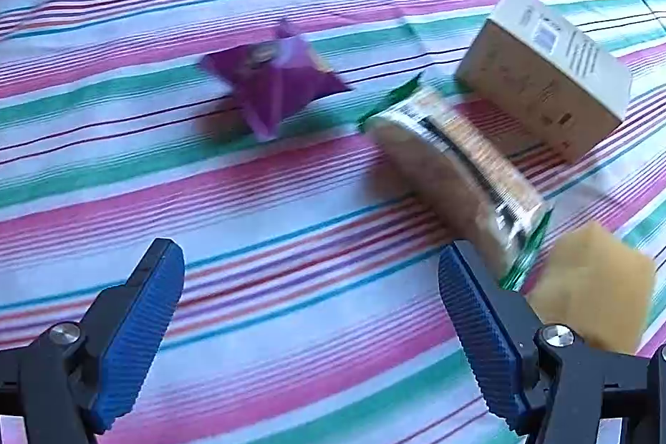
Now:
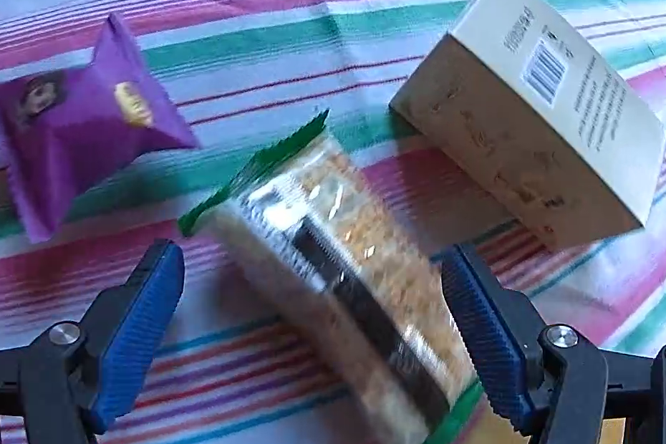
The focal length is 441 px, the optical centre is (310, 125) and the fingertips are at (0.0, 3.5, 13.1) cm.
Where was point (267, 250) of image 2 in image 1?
[411, 131]
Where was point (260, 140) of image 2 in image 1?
[381, 93]
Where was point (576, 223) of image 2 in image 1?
[581, 135]
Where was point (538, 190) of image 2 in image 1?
[553, 114]
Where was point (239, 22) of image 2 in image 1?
[352, 28]
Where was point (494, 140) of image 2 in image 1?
[521, 82]
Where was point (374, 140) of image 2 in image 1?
[449, 94]
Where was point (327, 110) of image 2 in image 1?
[420, 73]
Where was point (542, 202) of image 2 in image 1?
[557, 122]
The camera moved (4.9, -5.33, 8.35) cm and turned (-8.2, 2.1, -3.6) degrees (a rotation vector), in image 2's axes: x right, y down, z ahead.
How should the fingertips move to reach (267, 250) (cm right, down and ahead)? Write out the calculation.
Same point in image 1: (411, 131)
Lens distortion: small
Corrected for the turn = (411, 131) rotated by (8.2, -2.1, 3.6) degrees = (396, 74)
Disparity in y = 74 − 250 = -176 px
Pixels from centre = 74 − 125 = -51 px
Depth = (focal length × move down − pixels from centre × move ahead) / disparity = (441 × (-5.33) − (-51) × 8.35) / (-176) = (-2350.53 − (-425.85)) / (-176) = -1924.68 / (-176) = 10.9 cm
Right of the camera = (x − centre x) × depth / focal length = (267 − 310) × 10.9 / 441 = -1.1 cm
Down from the camera = (y − centre y) × depth / focal length = (250 − 125) × 10.9 / 441 = 3.1 cm
From the fingertips = (right, down, depth) − fingertips = (-1.1, 3.1, 10.9) − (0.0, 3.5, 13.1) = (-1.1, -0.4, -2.2) cm
Would the fingertips close on that exact spot? yes
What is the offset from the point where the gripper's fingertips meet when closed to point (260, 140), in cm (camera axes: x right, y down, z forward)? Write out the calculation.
Same point in image 1: (381, 93)
Lens distortion: small
Corrected for the turn = (381, 93) rotated by (8.2, -2.1, 3.6) degrees = (370, 33)
Disparity in x = 370 − 260 = 110 px
Pixels from centre = 370 − 310 = 60 px
Depth = (focal length × move right − pixels from centre × move ahead) / disparity = (441 × 4.9 − 60 × 8.35) / 110 = (2160.9 − 501) / 110 = 1659.9 / 110 = 15.1 cm
Right of the camera = (x − centre x) × depth / focal length = (260 − 310) × 15.1 / 441 = -1.7 cm
Down from the camera = (y − centre y) × depth / focal length = (140 − 125) × 15.1 / 441 = 0.5 cm
From the fingertips = (right, down, depth) − fingertips = (-1.7, 0.5, 15.1) − (0.0, 3.5, 13.1) = (-1.7, -3.0, 2.0) cm
Would the fingertips close on that exact spot? no
